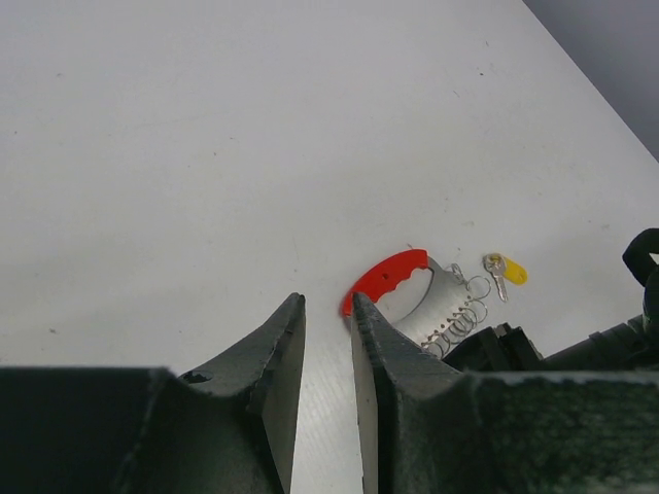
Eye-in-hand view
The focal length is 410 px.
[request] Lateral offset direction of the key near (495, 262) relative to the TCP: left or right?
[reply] That's right.
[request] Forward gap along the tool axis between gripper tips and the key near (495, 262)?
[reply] About 19.0 centimetres.
